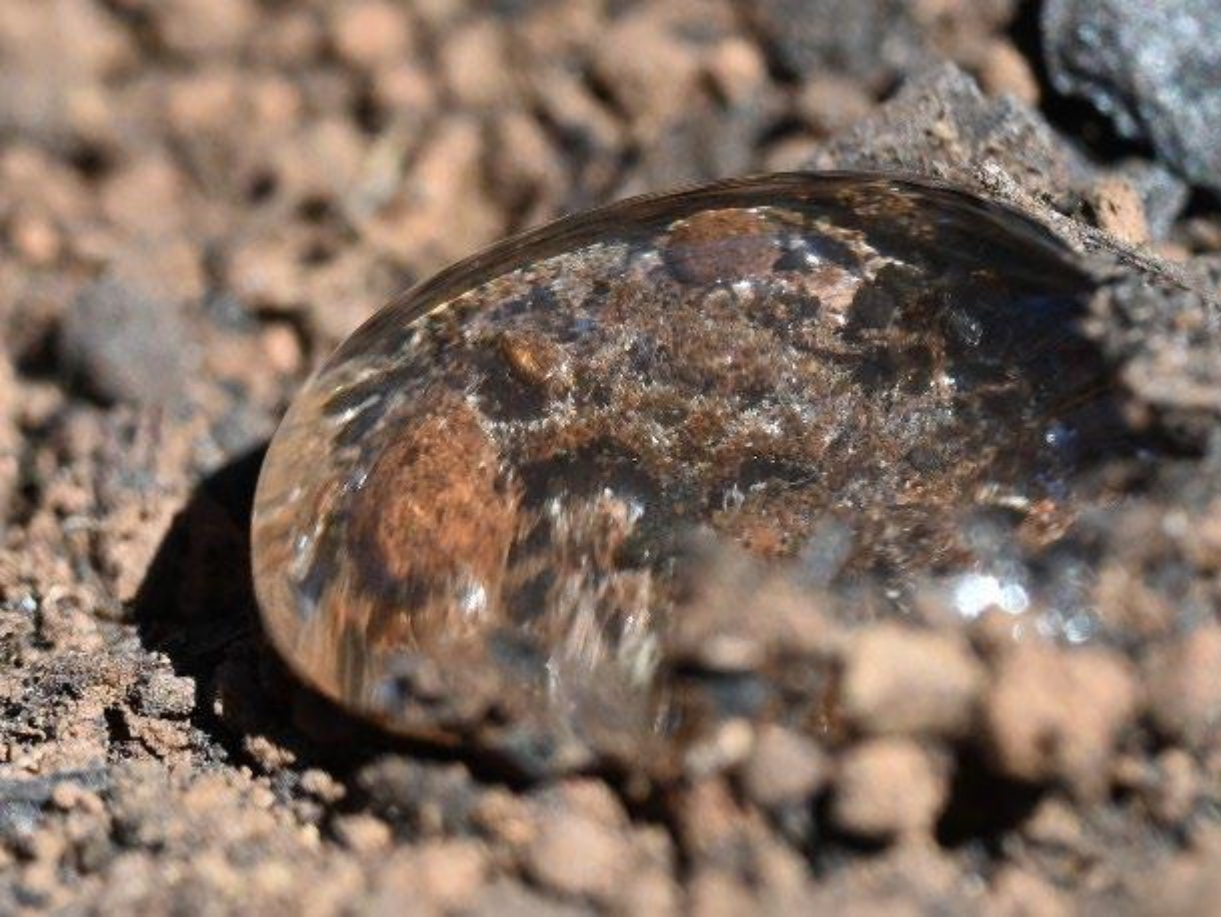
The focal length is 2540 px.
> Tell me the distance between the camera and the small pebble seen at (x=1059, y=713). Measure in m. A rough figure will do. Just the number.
0.03
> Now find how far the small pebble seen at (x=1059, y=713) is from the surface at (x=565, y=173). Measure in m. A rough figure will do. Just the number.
0.02
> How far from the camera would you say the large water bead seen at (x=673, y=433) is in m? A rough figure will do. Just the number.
0.03
